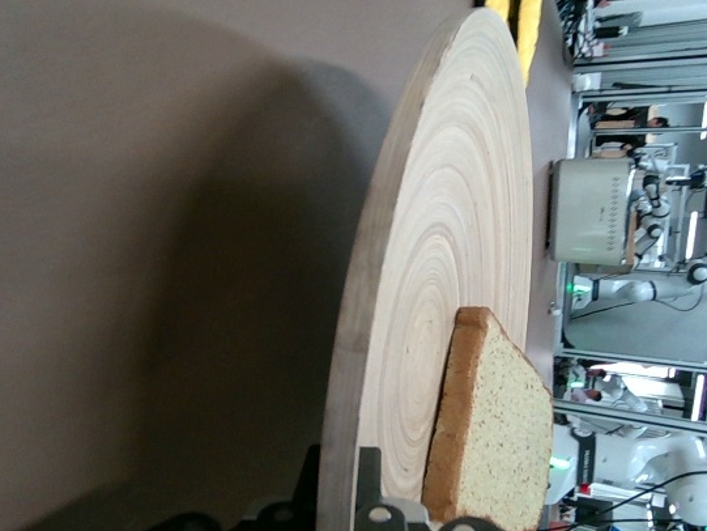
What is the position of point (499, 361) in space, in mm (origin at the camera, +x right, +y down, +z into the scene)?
(78, 51, 264)

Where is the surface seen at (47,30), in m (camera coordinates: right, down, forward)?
(-0.065, -0.050, 0.113)

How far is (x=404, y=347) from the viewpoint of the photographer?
7.88 inches

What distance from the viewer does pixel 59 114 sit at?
115 millimetres

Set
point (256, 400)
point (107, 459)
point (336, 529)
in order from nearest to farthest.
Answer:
1. point (336, 529)
2. point (107, 459)
3. point (256, 400)

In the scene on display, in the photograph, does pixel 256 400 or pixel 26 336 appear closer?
pixel 26 336

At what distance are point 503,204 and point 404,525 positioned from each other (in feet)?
0.71

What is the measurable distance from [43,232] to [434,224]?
0.15 meters

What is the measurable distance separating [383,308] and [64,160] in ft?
0.34

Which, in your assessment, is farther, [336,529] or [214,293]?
[214,293]

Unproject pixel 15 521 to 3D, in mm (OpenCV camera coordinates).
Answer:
(-73, 55, 109)

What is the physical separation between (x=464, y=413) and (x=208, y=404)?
0.13 m

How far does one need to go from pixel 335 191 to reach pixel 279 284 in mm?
59

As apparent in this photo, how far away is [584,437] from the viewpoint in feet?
3.57

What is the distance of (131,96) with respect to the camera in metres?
0.13

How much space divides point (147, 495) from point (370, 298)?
9.2 centimetres

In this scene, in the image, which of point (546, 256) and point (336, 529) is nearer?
point (336, 529)

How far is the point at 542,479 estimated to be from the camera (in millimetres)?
313

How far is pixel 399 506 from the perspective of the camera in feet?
0.42

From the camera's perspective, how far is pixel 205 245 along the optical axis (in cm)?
15.9

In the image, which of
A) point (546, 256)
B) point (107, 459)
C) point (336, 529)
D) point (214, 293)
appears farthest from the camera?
point (546, 256)

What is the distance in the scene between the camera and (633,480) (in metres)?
1.02

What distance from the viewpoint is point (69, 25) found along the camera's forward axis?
0.383 feet
